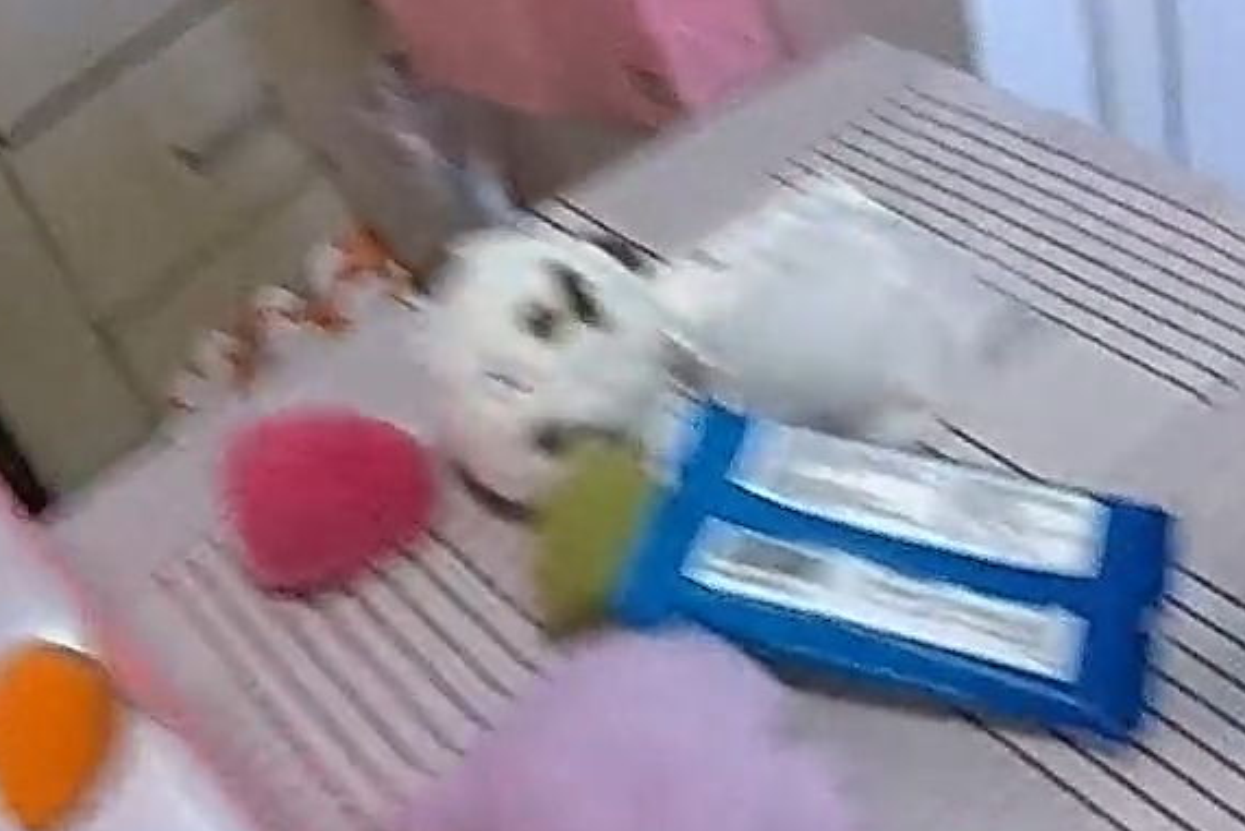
- Given that the white plush toy won't move, must the red pom go left or right to reach it?
- Right
- Taking the lilac plush as the reference point, is the blue packet to the right or to the left in the picture?
- Right
- Is the red pom too wide for a parallel gripper with a 30 mm stroke?
- Yep
